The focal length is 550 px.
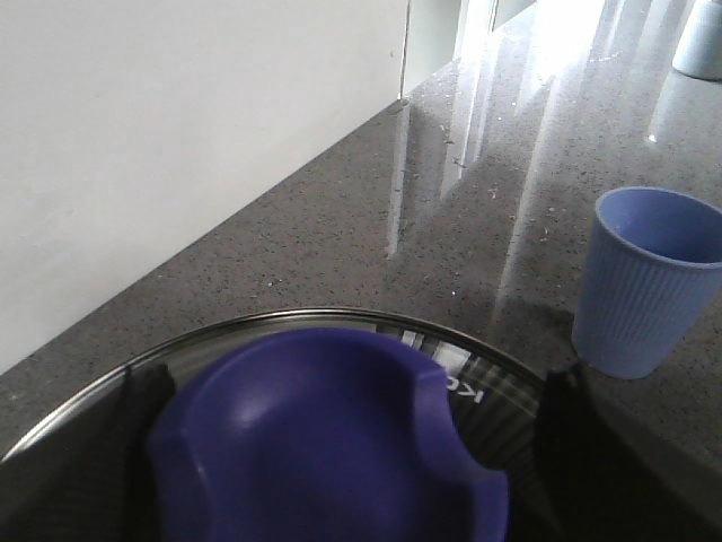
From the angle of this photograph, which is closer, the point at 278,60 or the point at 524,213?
the point at 278,60

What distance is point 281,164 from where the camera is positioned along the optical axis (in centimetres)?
54.1

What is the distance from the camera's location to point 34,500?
0.065 metres

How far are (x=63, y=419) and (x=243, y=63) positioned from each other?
0.343 meters

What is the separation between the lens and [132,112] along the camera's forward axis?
361 millimetres

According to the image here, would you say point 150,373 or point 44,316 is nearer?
point 150,373

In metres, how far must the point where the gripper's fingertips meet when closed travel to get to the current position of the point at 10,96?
0.273

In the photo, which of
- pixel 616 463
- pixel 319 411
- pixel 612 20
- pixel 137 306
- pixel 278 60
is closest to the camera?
pixel 616 463

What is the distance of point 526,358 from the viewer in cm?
38.0

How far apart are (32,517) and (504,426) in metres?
0.129

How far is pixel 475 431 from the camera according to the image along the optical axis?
0.161 meters

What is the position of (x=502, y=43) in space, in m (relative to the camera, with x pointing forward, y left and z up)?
(0.947, -0.238, 0.346)

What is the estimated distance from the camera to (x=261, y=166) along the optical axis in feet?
1.678

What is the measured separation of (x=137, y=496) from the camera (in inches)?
3.75

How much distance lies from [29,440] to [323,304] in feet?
0.863

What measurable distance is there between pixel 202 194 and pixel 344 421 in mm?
372

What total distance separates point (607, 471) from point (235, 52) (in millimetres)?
408

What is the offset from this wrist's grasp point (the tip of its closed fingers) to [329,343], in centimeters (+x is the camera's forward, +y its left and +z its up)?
(0.1, 0.6, 1.3)

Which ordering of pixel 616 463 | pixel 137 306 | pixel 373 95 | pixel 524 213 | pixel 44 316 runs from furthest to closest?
1. pixel 373 95
2. pixel 524 213
3. pixel 137 306
4. pixel 44 316
5. pixel 616 463

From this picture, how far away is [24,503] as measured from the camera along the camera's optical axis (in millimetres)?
64

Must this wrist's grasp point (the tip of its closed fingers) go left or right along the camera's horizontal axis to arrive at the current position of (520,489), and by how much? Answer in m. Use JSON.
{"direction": "right", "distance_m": 0.045}

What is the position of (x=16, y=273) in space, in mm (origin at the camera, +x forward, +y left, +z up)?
(329, 202, -15)

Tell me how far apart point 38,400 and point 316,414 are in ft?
0.971

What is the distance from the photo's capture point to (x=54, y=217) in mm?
337

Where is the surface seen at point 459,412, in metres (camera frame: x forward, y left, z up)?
(0.165, -0.029, -0.048)

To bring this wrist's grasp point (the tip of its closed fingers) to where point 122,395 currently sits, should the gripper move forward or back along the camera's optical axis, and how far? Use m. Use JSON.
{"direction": "back", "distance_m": 0.024}

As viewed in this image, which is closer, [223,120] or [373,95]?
[223,120]
